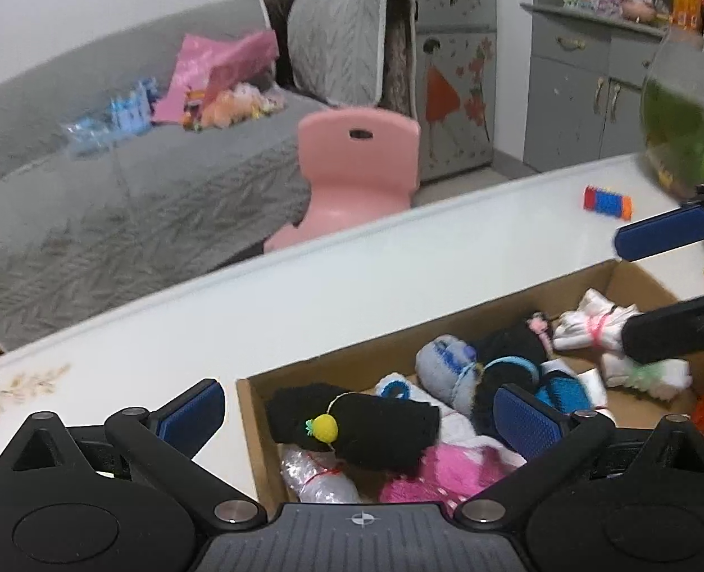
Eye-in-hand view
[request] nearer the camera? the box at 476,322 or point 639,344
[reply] point 639,344
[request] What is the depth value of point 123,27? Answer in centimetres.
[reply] ~110.9 cm
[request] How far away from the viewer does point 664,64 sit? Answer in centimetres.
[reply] ~40.2 cm
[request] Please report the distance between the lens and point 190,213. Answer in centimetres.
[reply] ~94.3 cm
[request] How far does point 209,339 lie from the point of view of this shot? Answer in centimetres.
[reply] ~34.2 cm
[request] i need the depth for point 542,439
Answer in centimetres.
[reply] ~10.8 cm
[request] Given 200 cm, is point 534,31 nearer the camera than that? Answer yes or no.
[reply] yes
